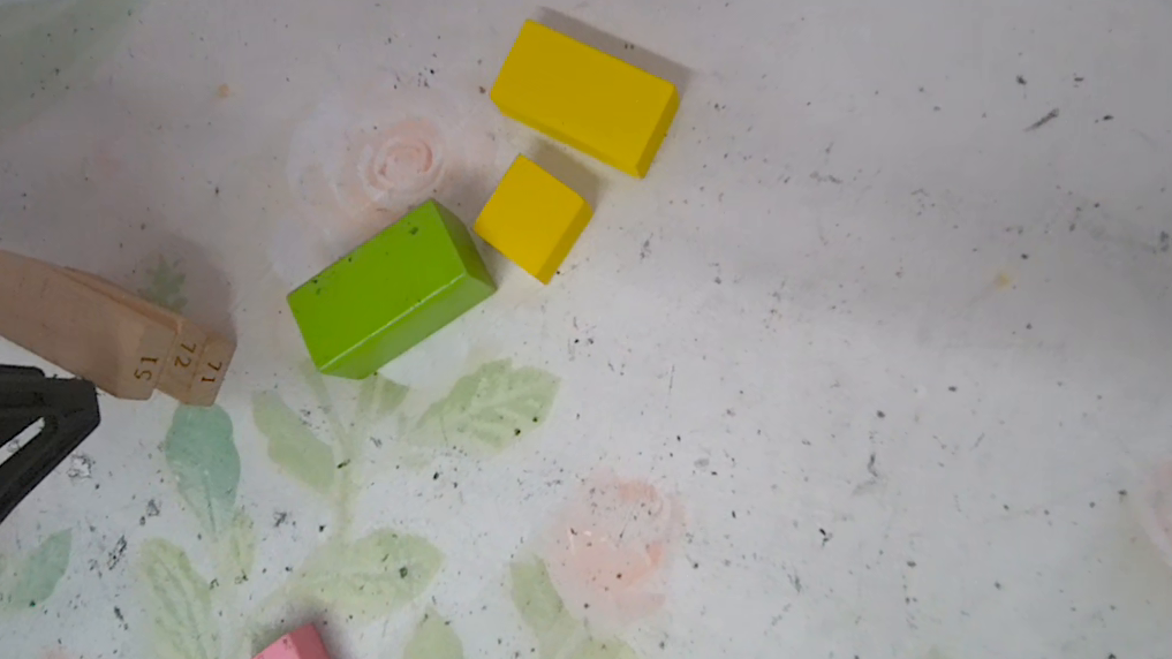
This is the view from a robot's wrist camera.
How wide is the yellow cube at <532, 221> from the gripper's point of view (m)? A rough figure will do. 0.03 metres
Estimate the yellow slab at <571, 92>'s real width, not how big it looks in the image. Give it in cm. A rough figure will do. 3 centimetres
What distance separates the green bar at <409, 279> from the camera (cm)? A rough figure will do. 26 centimetres
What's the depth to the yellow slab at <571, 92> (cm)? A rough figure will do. 27 centimetres
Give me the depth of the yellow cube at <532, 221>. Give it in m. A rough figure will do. 0.26 metres
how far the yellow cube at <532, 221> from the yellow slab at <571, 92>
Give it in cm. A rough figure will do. 4 centimetres
